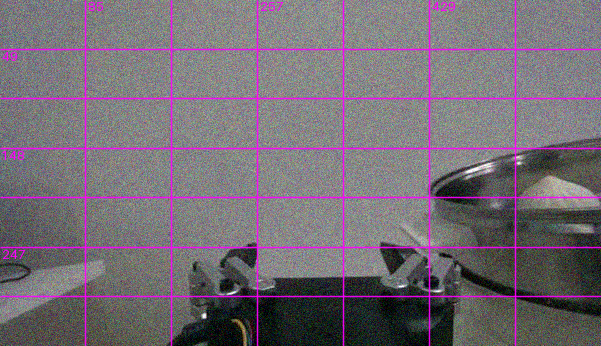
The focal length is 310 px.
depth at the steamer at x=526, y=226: 21.7 centimeters
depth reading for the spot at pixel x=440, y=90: 60.1 centimeters
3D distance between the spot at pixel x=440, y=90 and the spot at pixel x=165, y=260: 66.9 centimeters
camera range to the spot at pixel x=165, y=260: 66.6 centimeters
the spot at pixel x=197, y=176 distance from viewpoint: 63.9 centimeters
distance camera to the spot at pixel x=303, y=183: 63.5 centimeters
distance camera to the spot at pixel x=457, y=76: 59.6 centimeters
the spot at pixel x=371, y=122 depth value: 61.4 centimeters
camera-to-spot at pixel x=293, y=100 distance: 61.3 centimeters
